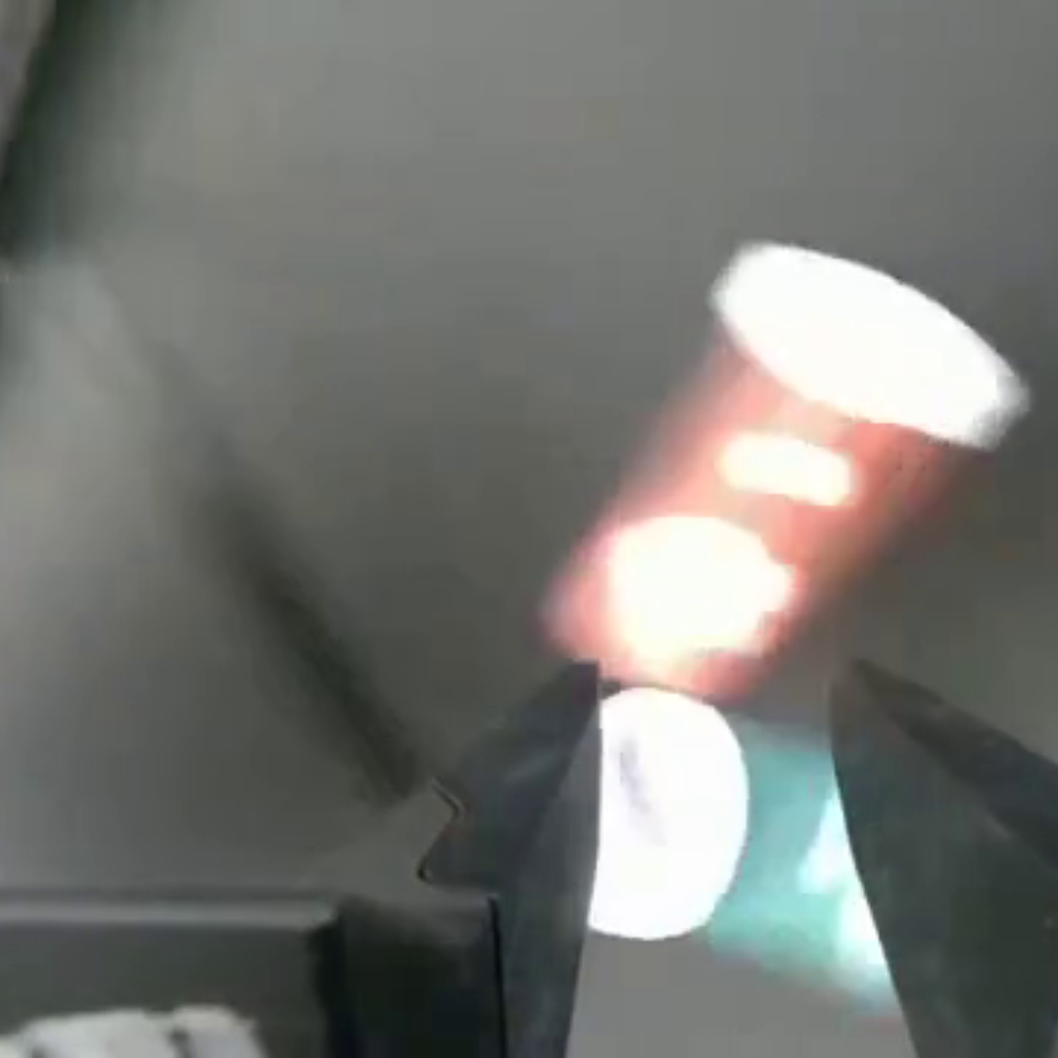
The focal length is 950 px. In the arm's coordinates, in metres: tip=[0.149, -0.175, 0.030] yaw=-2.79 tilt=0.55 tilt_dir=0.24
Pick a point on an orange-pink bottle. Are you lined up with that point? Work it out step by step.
Orange-pink bottle: at (783, 483)
Going straight down, the gripper lands at: (832, 589)
Error right in the picture ≈ -0.008 m
Error up in the picture ≈ 0.017 m
Picture right, in the arm's axes = (cos(yaw), sin(yaw)) = (cos(-2.79), sin(-2.79)) = (-0.939, -0.344)
Picture up, in the arm's axes = (-sin(yaw), cos(yaw)) = (0.344, -0.939)
Move = error right × picture right + error up × picture up = -0.008 × (-0.939, -0.344) + 0.017 × (0.344, -0.939) = (0.013, -0.013) m
New position = tip + move = (0.149, -0.175) + (0.013, -0.013) = (0.162, -0.188) m
Length of the move = √(0.013² + (-0.013)²) = 0.018 m
Lined up (within 0.02 m)? 0.018 < 0.02, so yes
